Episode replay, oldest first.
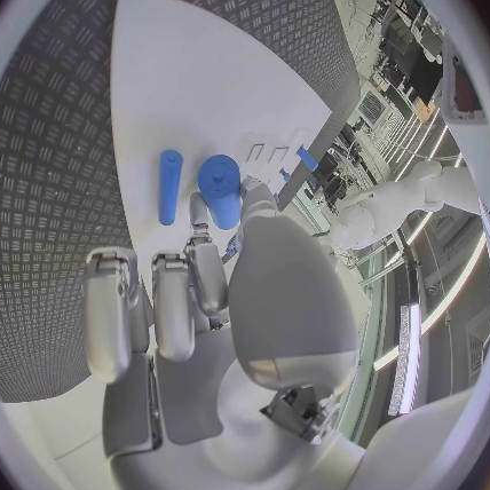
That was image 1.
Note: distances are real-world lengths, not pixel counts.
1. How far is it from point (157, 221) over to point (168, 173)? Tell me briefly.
The distance is about 6.1 centimetres.
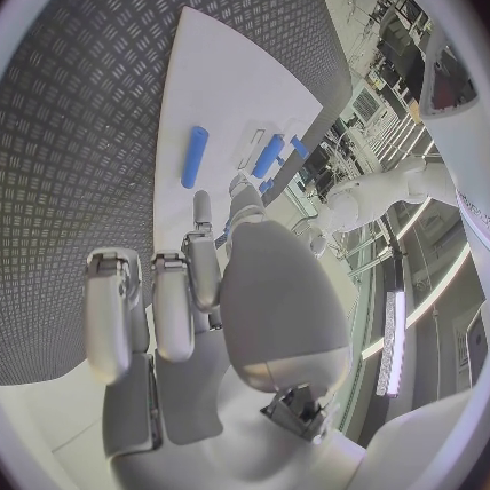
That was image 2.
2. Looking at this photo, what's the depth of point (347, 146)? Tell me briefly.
Its depth is about 65.5 centimetres.
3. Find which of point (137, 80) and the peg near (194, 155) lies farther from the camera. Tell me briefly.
The peg near (194, 155).
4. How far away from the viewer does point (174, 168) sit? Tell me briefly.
About 13.3 centimetres from the camera.
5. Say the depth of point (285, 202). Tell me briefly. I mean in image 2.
Depth: 127.9 centimetres.
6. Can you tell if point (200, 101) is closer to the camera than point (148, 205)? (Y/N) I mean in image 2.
Y.
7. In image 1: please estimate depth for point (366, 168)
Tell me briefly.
Maybe 63.7 centimetres.
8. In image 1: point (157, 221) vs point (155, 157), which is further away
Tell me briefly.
That would be point (157, 221).
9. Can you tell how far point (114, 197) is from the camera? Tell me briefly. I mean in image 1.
7.8 centimetres from the camera.
